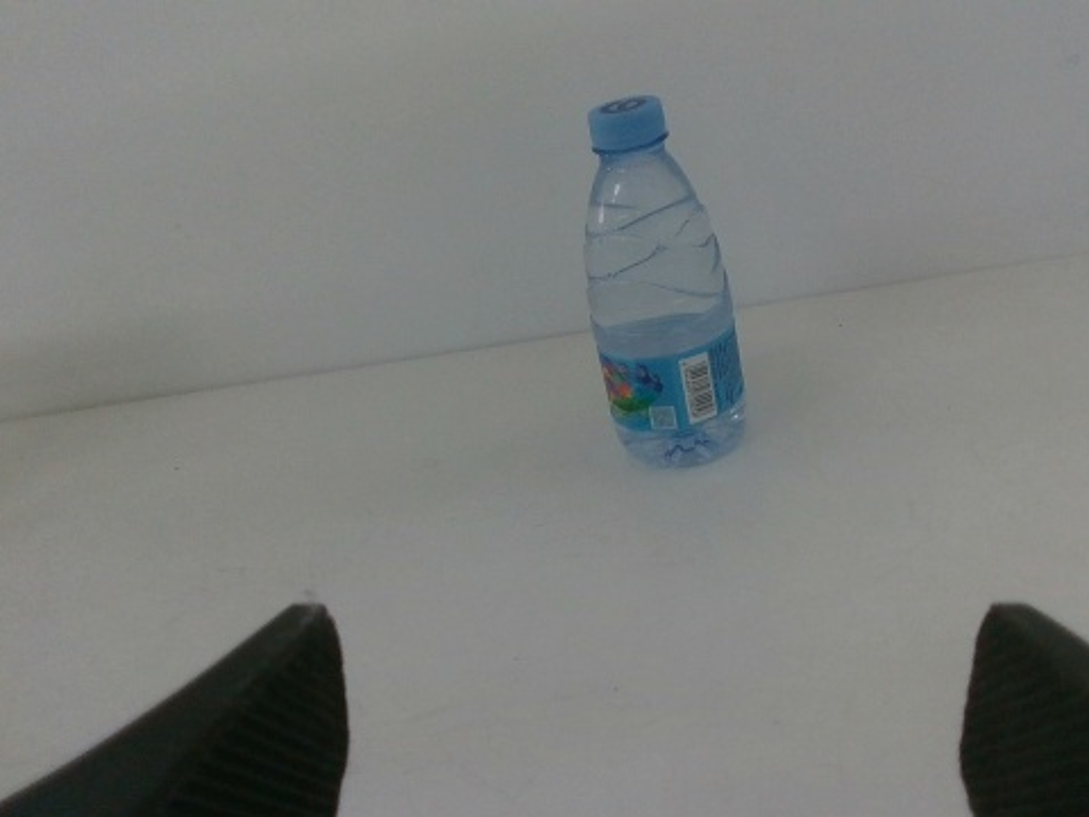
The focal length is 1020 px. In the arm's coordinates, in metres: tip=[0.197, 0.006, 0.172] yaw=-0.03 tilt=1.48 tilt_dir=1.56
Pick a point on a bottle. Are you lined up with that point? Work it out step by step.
Bottle: at (659, 293)
Where the gripper would land if it went straight down: below the picture
Error right in the picture ≈ 0.005 m
Error up in the picture ≈ 0.337 m
Picture right, in the arm's axes = (cos(yaw), sin(yaw)) = (cos(-0.03), sin(-0.03)) = (1.000, -0.030)
Picture up, in the arm's axes = (-sin(yaw), cos(yaw)) = (0.030, 1.000)
Move = error right × picture right + error up × picture up = 0.005 × (1.000, -0.030) + 0.337 × (0.030, 1.000) = (0.015, 0.337) m
Target = tip + move = (0.197, 0.006) + (0.015, 0.337) = (0.212, 0.343) m
Length of the move = √(0.015² + 0.337²) = 0.337 m
Lined up (within 0.02 m)? 0.337 ≥ 0.02, so no
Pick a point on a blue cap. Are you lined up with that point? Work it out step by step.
Blue cap: at (629, 123)
Where the gripper would land if it went straight down: below the picture
Error right in the picture ≈ 0.006 m
Error up in the picture ≈ 0.344 m
Picture right, in the arm's axes = (cos(yaw), sin(yaw)) = (cos(-0.03), sin(-0.03)) = (1.000, -0.030)
Picture up, in the arm's axes = (-sin(yaw), cos(yaw)) = (0.030, 1.000)
Move = error right × picture right + error up × picture up = 0.006 × (1.000, -0.030) + 0.344 × (0.030, 1.000) = (0.016, 0.344) m
Target = tip + move = (0.197, 0.006) + (0.016, 0.344) = (0.213, 0.350) m
Length of the move = √(0.016² + 0.344²) = 0.344 m
Lined up (within 0.02 m)? 0.344 ≥ 0.02, so no
